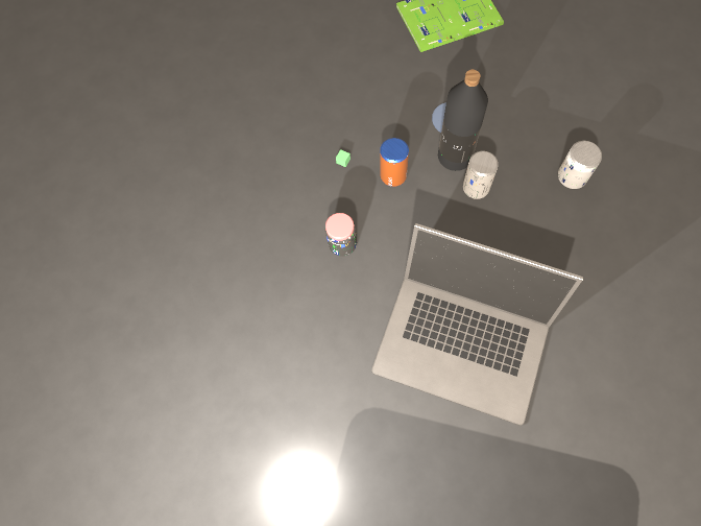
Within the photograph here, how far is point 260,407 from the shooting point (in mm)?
1275

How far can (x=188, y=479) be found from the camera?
4.043 ft

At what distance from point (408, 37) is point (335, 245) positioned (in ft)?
2.194

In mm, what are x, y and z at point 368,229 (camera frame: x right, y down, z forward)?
(45, -81, 1406)

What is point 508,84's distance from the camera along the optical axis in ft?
5.022

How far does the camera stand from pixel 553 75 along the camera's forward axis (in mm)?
1533

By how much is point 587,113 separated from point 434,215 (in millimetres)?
502

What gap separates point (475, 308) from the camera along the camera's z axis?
4.304 ft

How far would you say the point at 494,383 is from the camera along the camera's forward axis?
1251mm

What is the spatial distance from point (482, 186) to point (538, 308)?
314 millimetres

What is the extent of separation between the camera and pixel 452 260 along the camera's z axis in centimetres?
121.5

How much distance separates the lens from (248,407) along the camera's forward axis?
1.276 metres

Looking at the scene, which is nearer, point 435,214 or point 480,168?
point 480,168

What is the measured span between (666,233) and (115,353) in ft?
4.275

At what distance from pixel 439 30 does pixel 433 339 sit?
85.7 cm

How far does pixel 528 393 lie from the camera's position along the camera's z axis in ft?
4.067

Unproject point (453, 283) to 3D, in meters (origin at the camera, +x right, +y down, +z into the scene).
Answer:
(0.228, 0.045, 1.284)

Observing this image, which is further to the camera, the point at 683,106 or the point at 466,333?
the point at 683,106

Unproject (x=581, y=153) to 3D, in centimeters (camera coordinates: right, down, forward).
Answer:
(53.4, -25.2, 132.4)

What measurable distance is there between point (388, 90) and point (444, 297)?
58.7 cm

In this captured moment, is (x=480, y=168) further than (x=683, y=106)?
No
